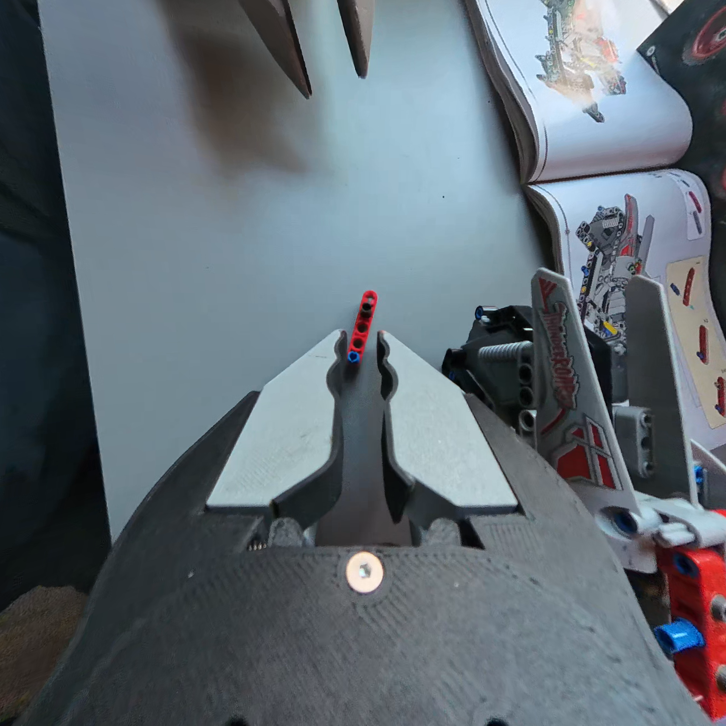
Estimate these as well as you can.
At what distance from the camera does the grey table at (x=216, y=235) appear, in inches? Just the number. 5.8
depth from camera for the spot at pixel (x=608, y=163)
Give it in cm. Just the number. 19.6
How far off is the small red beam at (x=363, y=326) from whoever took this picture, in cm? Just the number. 15.1
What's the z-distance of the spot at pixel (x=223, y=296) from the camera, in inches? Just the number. 5.7
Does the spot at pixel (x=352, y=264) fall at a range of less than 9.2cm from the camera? No.
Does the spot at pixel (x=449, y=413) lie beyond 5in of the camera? No.
